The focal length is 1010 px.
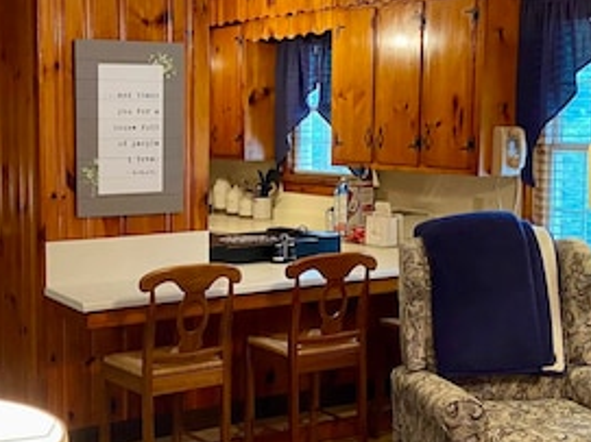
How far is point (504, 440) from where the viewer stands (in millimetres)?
3312

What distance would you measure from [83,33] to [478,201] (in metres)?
2.29

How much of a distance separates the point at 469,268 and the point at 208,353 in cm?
109

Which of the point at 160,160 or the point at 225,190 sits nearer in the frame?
the point at 160,160

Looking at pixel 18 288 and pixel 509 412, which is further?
pixel 18 288

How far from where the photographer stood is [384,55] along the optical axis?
5.41m

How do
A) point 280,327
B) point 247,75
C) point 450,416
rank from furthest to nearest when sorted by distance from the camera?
point 247,75
point 280,327
point 450,416

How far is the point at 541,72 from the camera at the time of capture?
4.92 meters

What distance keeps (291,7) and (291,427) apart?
2812mm

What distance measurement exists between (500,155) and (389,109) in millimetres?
730

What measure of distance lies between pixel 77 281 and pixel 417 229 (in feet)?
4.75

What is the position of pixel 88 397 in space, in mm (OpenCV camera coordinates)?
(-912, 776, 4383)

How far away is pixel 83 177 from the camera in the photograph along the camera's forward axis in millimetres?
4185

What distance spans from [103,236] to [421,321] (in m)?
1.43

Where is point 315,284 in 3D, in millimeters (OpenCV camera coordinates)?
(81, 276, 4441)

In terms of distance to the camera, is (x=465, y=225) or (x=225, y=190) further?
(x=225, y=190)

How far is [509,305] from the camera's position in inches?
147

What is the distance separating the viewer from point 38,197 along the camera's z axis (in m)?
4.10

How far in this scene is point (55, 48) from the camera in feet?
13.4

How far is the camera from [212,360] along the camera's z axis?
4058mm

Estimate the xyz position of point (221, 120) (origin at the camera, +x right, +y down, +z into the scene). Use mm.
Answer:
(-502, -675, 6745)

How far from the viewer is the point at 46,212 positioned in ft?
13.5

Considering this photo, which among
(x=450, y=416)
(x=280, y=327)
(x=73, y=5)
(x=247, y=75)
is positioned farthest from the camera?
(x=247, y=75)
